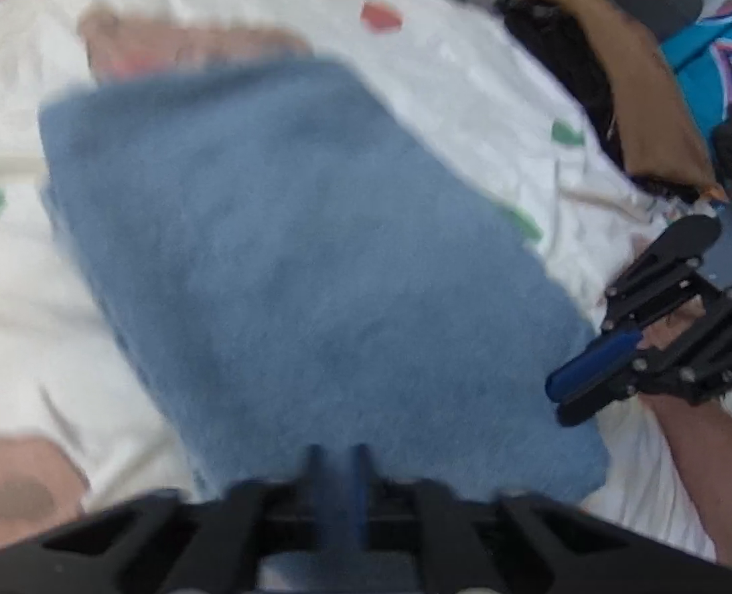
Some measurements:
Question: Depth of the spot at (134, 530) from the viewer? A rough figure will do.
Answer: around 0.07 metres

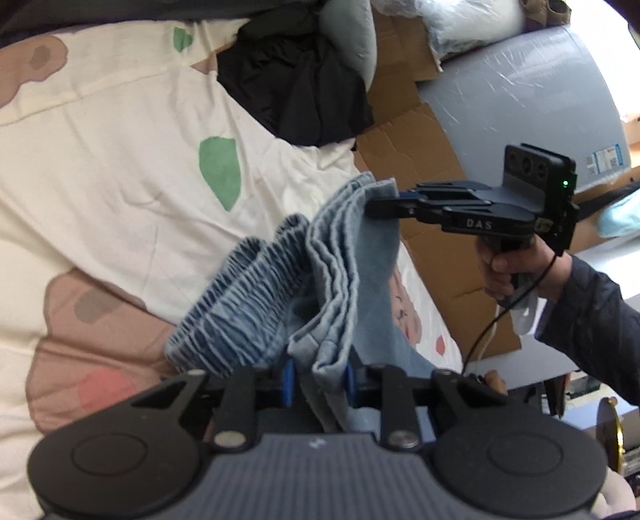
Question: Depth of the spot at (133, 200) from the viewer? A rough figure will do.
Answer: around 0.18 metres

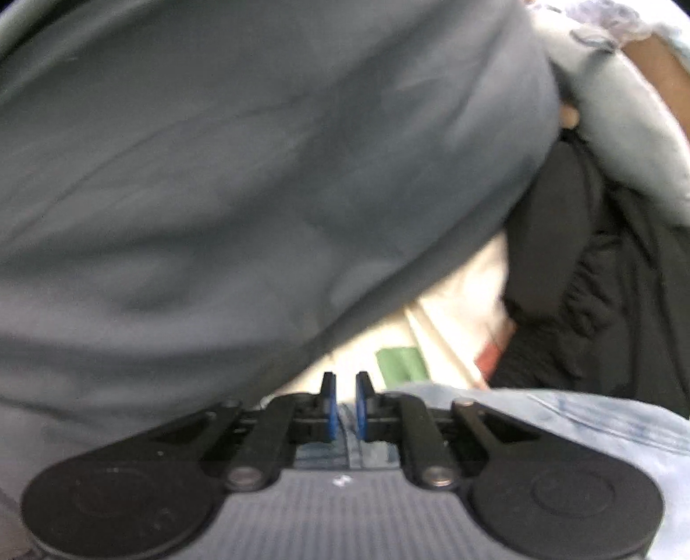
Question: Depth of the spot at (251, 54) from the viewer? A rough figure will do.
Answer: around 0.09 metres

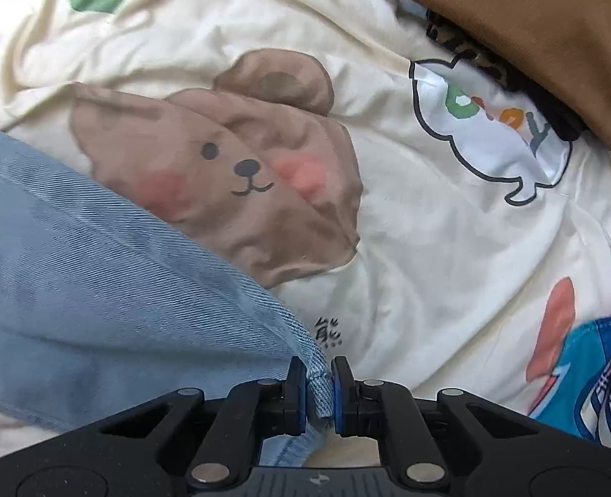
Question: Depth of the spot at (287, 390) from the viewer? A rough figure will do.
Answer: around 0.09 metres

